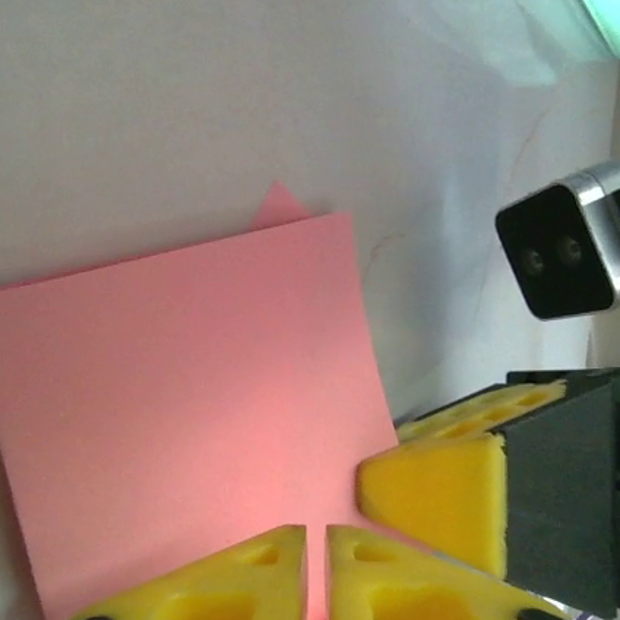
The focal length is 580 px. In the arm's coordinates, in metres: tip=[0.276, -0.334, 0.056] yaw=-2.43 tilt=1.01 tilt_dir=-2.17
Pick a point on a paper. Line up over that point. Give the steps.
Paper: at (186, 402)
Spot straight below the gripper: (163, 497)
Offset right in the image ~ 0.008 m
Offset up in the image ~ 0.017 m
Image right, in the arm's axes = (cos(yaw), sin(yaw)) = (cos(-2.43), sin(-2.43)) = (-0.757, -0.653)
Image up, in the arm's axes = (-sin(yaw), cos(yaw)) = (0.653, -0.757)
Move = offset right * image right + offset up * image up = 0.008 * (-0.757, -0.653) + 0.017 * (0.653, -0.757) = (0.005, -0.018) m
New position = tip + move = (0.276, -0.334) + (0.005, -0.018) = (0.281, -0.352) m
Length of the move = sqrt(0.005**2 + (-0.018)**2) = 0.019 m
Lined up before the move (within 0.02 m)? 0.019 < 0.02, so yes
